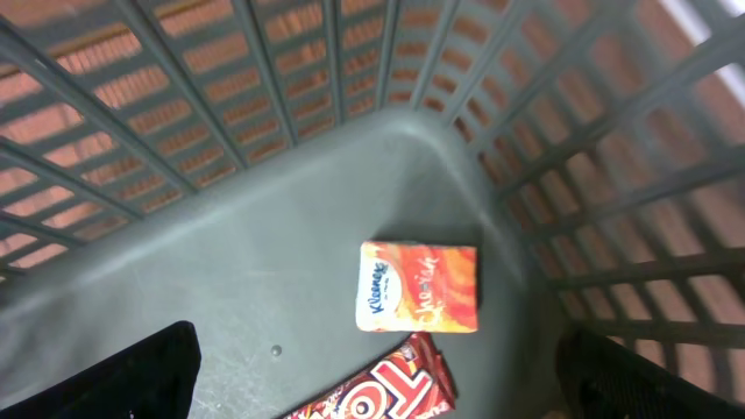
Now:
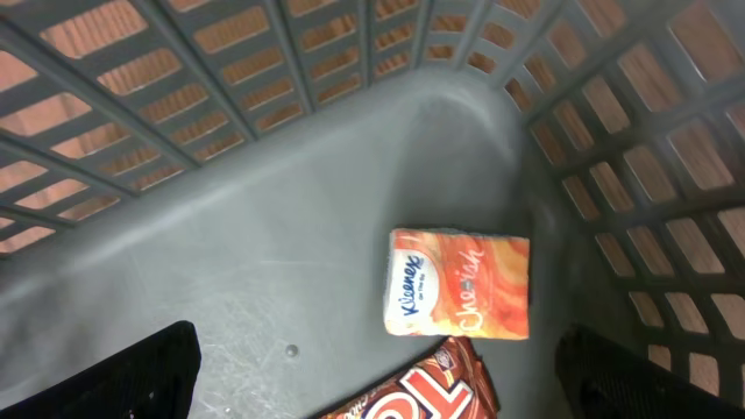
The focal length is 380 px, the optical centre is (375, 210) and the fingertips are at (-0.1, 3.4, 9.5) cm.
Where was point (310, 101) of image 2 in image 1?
[292, 137]
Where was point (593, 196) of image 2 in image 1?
[526, 211]
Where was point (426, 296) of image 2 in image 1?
[390, 296]
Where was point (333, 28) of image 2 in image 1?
[312, 80]
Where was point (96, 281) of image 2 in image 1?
[100, 293]
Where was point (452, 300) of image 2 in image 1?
[412, 300]
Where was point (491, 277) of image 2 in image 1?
[444, 280]
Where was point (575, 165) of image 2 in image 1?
[510, 187]
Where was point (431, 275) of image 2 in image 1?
[394, 279]
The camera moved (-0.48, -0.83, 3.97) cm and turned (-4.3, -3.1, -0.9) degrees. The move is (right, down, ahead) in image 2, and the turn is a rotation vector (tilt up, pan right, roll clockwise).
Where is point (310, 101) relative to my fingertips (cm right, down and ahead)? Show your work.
Match in image 1: (292, 137)
Lens distortion: small
With the camera's turn undone = (292, 137) rotated by (4.3, 3.1, 0.9) degrees = (313, 107)
Parallax in y = 107 − 101 = 6 px, too small to triangulate
Depth by eye ≈ 20.4 cm
Right of the camera = (x − centre x) × depth / focal length = (310 − 375) × 20.4 / 380 = -3.5 cm
Down from the camera = (y − centre y) × depth / focal length = (101 − 210) × 20.4 / 380 = -5.9 cm
Offset = (right, down, depth) − fingertips = (-3.5, -5.9, 20.4) − (-0.1, 3.4, 9.5) = (-3.4, -9.3, 10.9) cm
Would closing now pinch that exact spot? no
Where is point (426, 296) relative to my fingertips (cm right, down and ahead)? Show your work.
Match in image 1: (390, 296)
Lens distortion: small
With the camera's turn undone = (390, 296) rotated by (4.3, 3.1, 0.9) degrees = (409, 267)
Parallax in y = 267 − 296 = -29 px
Pixels from centre = 267 − 210 = 57 px
Depth = (focal length × move down − pixels from centre × move ahead) / parallax = (380 × (-0.83) − 57 × 3.97) / (-29) = (-315.4 − 226.29) / (-29) = -541.69 / (-29) = 18.7 cm
Right of the camera = (x − centre x) × depth / focal length = (426 − 375) × 18.7 / 380 = 2.5 cm
Down from the camera = (y − centre y) × depth / focal length = (296 − 210) × 18.7 / 380 = 4.2 cm
Offset = (right, down, depth) − fingertips = (2.5, 4.2, 18.7) − (-0.1, 3.4, 9.5) = (2.6, 0.8, 9.2) cm
Would closing now pinch that exact spot? no
